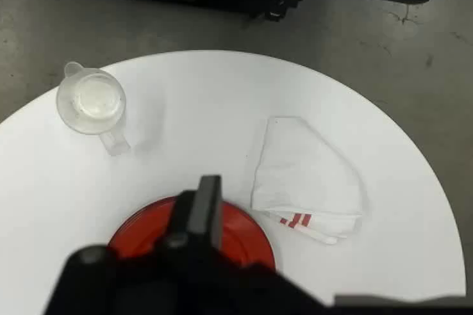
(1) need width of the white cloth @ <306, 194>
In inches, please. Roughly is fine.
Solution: 7 in
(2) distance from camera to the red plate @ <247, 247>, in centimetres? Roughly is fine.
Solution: 72 cm
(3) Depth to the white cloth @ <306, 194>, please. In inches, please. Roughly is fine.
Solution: 29 in
